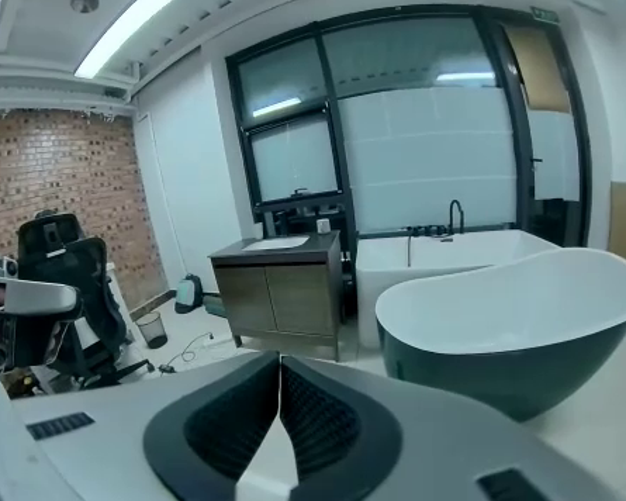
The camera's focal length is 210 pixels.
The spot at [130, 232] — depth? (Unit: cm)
roughly 192.9 cm
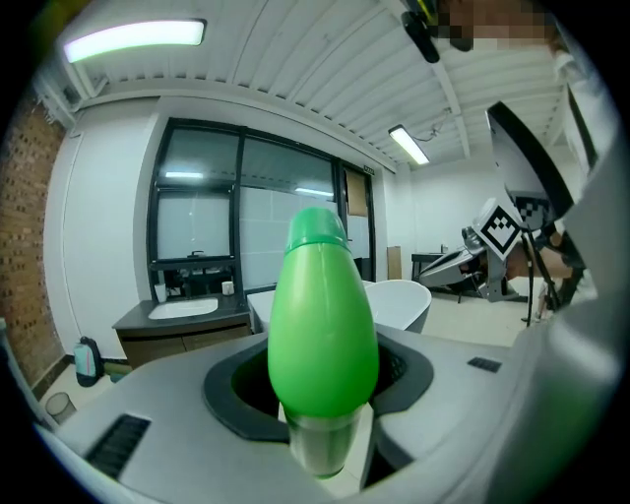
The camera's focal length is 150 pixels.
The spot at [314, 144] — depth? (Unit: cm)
roughly 194.6 cm
